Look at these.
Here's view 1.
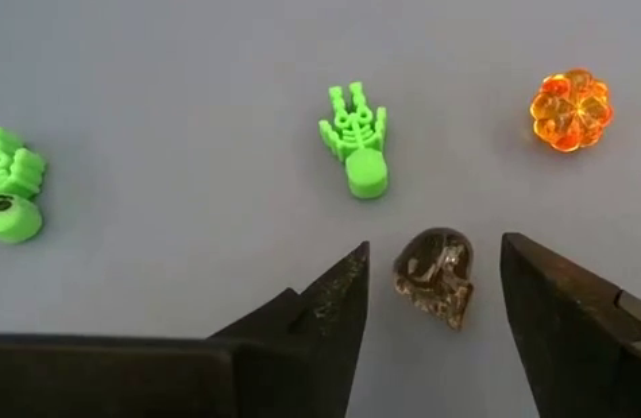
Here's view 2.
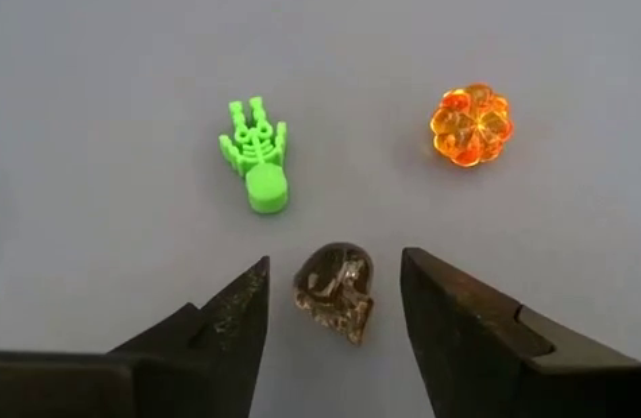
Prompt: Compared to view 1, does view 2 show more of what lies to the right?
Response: yes

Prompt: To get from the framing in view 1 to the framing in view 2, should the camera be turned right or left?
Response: right

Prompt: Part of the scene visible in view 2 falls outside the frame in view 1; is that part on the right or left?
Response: right

